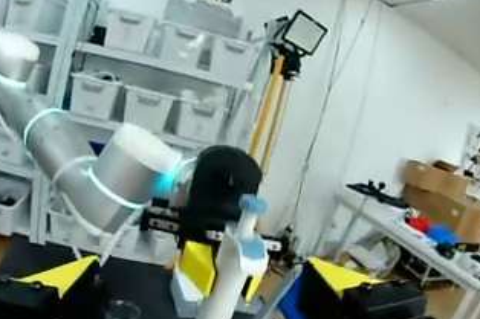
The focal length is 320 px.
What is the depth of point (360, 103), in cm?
275.5
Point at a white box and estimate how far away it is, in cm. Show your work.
Pixel: (147, 107)
Edges: (125, 103), (168, 115)
Apparent size = sqrt((168 - 125)^2 + (115 - 103)^2) = 45 px
True size ≈ 25.2 cm
Depth = focal length * true size / apparent size = 320 * 25.2 / 45 = 179.2 cm
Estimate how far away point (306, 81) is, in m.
2.595
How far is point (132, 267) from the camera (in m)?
0.818
